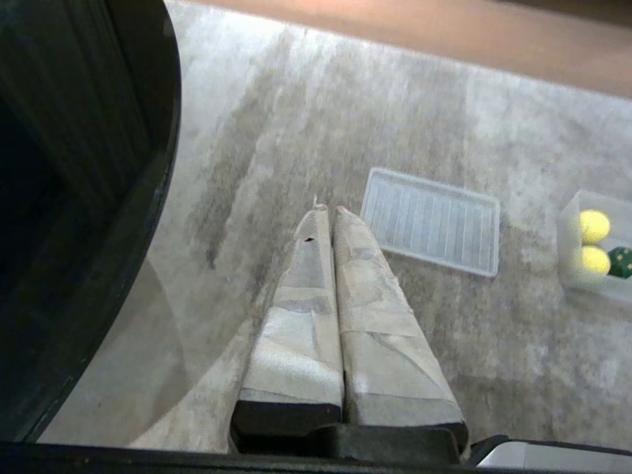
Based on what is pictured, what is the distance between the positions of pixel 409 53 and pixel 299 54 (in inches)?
10.91

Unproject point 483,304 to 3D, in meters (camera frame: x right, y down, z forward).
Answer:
(0.296, 0.121, 0.772)

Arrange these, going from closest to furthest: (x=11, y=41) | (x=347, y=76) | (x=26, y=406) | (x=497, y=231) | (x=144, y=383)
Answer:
(x=26, y=406) < (x=11, y=41) < (x=144, y=383) < (x=497, y=231) < (x=347, y=76)

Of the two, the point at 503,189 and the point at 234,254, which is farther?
the point at 503,189

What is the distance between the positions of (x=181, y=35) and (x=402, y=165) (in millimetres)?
626

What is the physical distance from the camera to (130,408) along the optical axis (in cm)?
61.7

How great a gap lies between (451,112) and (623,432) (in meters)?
0.691

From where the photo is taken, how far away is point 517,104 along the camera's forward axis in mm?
1040

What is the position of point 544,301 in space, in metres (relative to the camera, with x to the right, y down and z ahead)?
(0.411, 0.118, 0.790)

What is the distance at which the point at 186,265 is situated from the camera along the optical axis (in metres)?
0.740

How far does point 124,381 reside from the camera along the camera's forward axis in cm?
63.4

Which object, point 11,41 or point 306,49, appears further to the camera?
point 306,49

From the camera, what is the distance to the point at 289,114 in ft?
3.096

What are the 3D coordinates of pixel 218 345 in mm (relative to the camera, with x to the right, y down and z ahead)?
(-159, 178, 679)

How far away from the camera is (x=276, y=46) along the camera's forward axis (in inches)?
41.36

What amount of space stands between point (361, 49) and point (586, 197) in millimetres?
614

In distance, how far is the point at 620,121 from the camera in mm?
1051

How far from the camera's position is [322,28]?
1110mm

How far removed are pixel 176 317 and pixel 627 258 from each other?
0.800 m

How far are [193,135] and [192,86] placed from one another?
147 mm

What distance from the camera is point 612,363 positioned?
29.47 inches

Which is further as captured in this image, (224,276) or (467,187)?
(467,187)

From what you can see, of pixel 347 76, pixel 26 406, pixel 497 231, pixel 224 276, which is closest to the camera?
pixel 26 406
